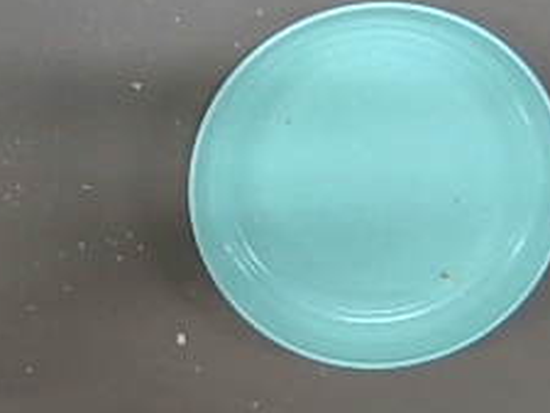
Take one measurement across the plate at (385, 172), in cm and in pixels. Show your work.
True size ≈ 20.0 cm
Opposite edges: (378, 3), (378, 367)
Apparent size = 367 − 3 = 364 px
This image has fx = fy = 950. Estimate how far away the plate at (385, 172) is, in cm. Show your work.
Distance from the camera = focal length × true size / apparent size = 950 × 20.0 / 364 = 52.2 cm
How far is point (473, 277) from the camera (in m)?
0.520
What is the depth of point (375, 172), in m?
0.510
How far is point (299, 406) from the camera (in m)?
0.542
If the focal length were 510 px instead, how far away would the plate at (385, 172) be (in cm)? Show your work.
Distance from the camera = focal length × true size / apparent size = 510 × 20.0 / 364 = 28.0 cm
